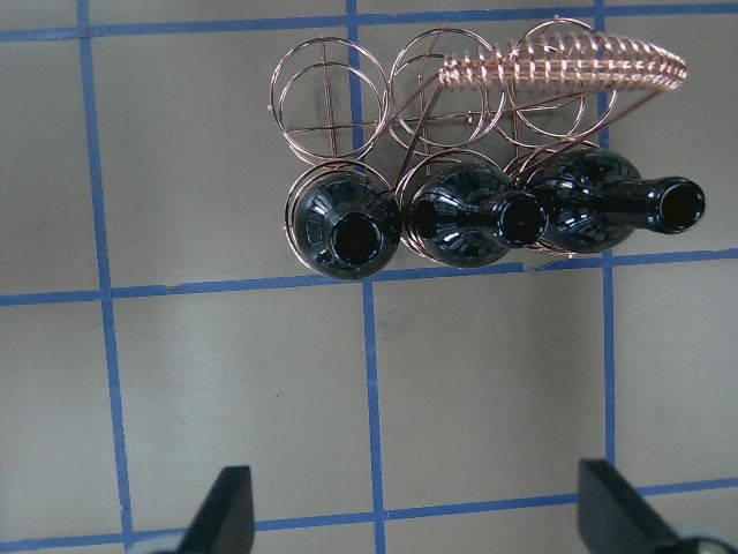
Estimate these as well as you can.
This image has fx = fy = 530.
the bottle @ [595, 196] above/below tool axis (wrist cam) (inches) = up: 4
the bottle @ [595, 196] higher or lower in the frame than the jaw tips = higher
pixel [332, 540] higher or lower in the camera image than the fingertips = lower
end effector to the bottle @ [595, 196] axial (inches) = 7
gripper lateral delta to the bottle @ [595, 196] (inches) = right: 5
